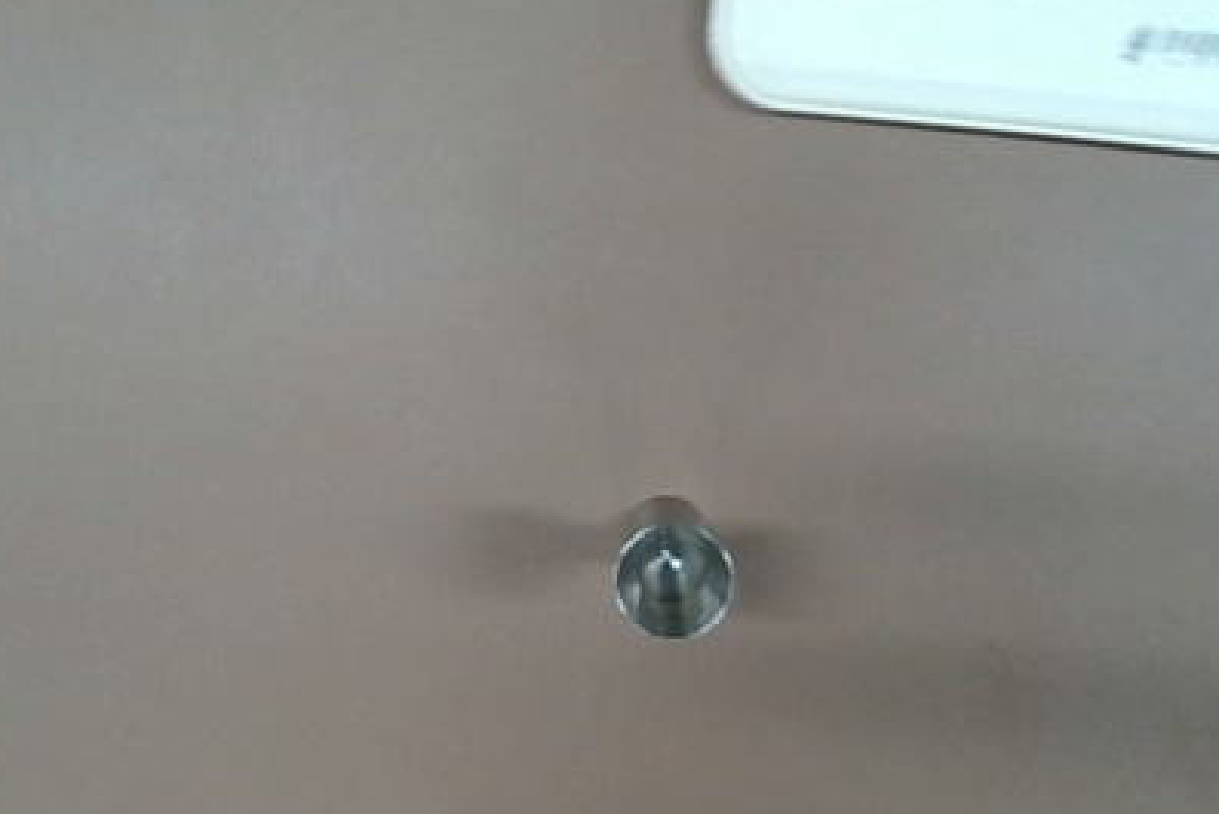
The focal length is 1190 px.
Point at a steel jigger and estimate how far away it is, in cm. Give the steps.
Pixel: (667, 572)
Opposite edges: (615, 568), (735, 568)
Apparent size = 735 - 615 = 120 px
Actual size ~ 5.1 cm
Depth = focal length * actual size / apparent size = 1190 * 5.1 / 120 = 50.6 cm
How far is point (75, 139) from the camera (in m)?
0.562
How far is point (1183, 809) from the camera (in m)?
0.611
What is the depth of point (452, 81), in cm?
55.2
